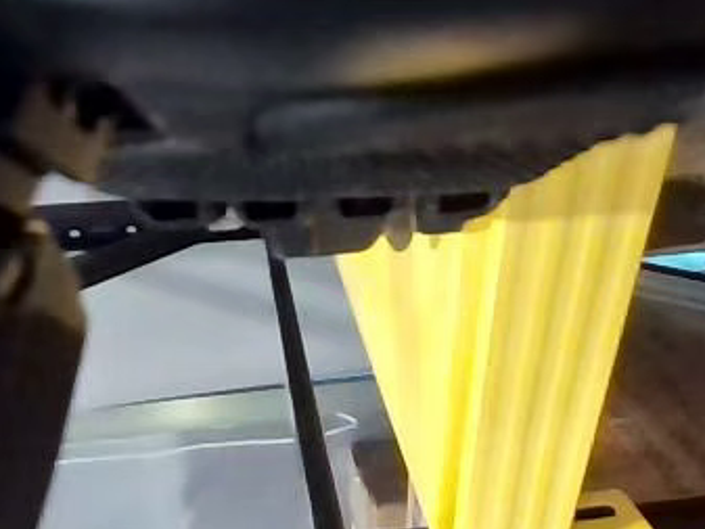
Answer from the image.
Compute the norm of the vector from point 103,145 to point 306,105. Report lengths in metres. 0.020
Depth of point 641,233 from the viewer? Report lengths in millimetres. 167
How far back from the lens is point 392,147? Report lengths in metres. 0.064
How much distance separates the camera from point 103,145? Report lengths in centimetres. 6.0
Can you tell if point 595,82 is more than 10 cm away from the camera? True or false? false
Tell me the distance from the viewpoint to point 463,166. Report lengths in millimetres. 72
